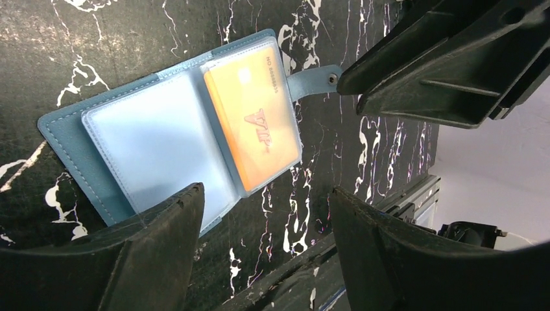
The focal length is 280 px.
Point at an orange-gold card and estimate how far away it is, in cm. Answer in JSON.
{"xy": [245, 83], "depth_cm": 17.7}
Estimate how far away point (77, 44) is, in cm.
12.7
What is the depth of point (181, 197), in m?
0.119
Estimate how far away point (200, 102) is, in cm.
16.4
